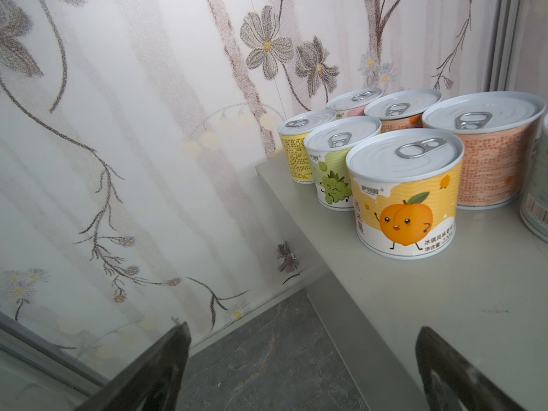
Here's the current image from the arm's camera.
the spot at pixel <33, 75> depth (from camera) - 351mm.
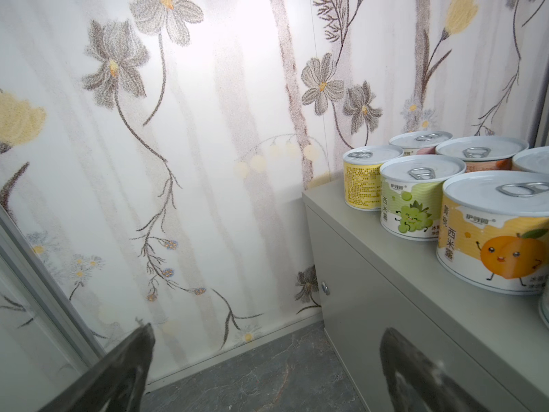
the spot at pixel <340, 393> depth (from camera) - 450mm.
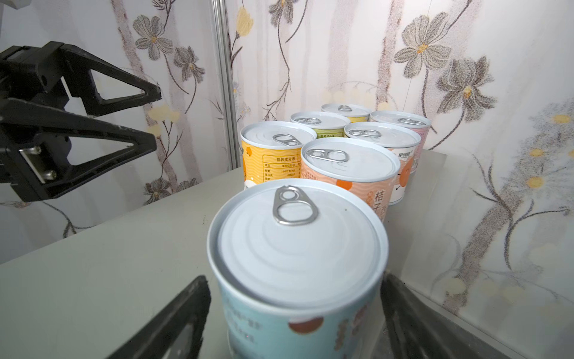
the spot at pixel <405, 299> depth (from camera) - 73mm.
